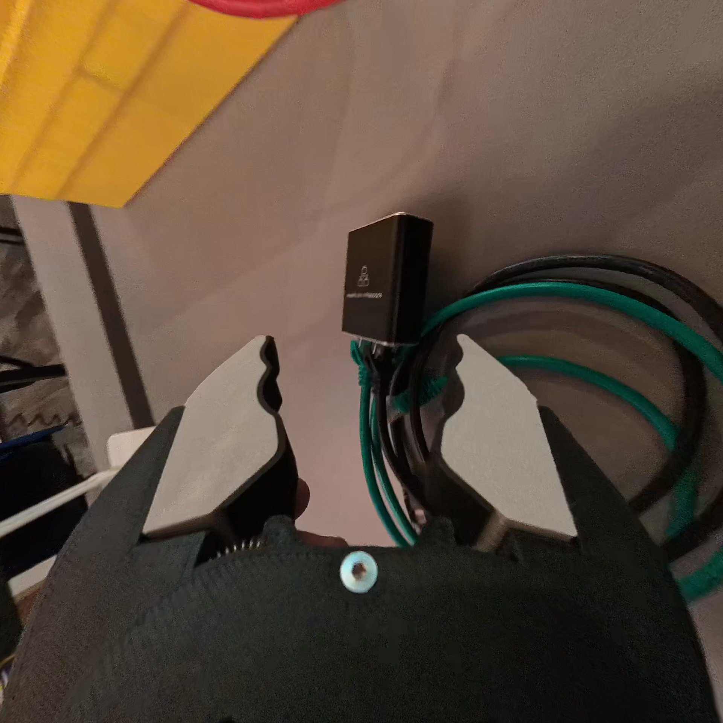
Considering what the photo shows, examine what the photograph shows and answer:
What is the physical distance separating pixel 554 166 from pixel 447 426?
0.136m

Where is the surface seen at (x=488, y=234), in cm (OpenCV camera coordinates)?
(6.4, -6.4, 15.3)

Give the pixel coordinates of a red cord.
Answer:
(258, 5)

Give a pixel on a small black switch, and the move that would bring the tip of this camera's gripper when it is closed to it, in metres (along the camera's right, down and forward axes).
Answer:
(385,280), offset (0.011, -0.027, -0.002)

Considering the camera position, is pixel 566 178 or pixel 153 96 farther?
pixel 153 96

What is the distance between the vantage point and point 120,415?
366 millimetres

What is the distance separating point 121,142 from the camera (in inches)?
8.89

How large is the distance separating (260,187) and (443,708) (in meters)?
0.259

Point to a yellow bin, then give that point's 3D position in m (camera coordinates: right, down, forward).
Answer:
[98,90], at (-0.159, -0.163, 0.183)

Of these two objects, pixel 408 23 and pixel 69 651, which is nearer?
pixel 69 651

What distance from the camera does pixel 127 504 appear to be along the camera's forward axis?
62 mm

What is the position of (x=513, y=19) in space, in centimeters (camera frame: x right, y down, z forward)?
(6.8, -15.4, 13.6)

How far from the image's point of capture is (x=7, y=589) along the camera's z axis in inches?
39.87

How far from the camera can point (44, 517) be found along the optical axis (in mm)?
1318

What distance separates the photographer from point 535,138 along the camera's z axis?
0.455ft

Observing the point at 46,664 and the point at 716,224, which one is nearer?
the point at 46,664

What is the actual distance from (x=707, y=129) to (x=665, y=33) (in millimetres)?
40

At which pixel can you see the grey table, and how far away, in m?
(508, 136), 0.143 m

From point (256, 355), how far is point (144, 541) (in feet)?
0.208

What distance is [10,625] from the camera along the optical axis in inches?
39.09

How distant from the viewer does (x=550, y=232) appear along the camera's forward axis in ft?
0.463
